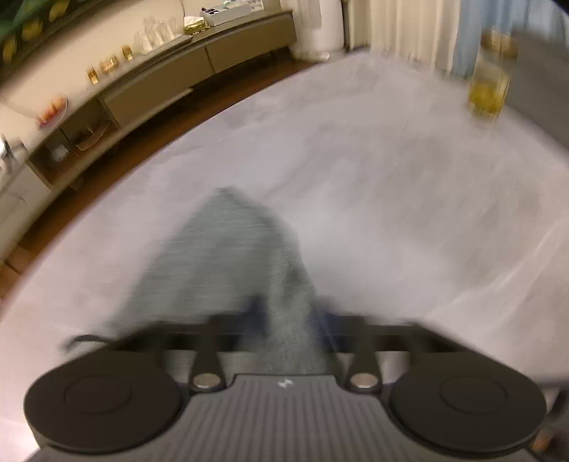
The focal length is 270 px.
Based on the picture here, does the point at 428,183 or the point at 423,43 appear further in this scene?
the point at 423,43

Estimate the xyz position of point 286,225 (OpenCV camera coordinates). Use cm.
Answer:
(0.1, -1.9, 26.0)

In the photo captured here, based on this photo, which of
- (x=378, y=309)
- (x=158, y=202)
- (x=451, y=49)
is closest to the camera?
(x=378, y=309)

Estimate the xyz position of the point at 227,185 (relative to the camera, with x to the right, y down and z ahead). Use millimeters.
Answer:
(-67, -68, 303)

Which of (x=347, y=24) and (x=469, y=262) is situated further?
(x=347, y=24)

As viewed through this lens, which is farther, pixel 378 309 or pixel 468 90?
pixel 468 90

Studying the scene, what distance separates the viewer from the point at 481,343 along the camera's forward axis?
0.560 ft

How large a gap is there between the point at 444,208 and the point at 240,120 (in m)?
0.303

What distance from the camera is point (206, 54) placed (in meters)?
1.096

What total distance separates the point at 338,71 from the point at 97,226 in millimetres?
482

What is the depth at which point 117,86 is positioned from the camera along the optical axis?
93.9 centimetres

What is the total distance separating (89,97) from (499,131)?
150.0cm

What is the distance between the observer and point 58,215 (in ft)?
3.691

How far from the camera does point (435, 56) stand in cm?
119.8

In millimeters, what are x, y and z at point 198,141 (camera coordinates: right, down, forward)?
(-127, -151, 361)

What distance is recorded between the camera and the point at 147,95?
104.6cm

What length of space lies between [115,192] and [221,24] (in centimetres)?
142.5

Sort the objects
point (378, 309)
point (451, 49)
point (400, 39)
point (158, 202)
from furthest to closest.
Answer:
point (400, 39), point (451, 49), point (158, 202), point (378, 309)

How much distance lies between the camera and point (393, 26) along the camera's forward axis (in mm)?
1230

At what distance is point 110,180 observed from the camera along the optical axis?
1.158m

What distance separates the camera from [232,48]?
3.795 ft

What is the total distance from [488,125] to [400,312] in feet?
1.099

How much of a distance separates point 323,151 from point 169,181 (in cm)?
20.1
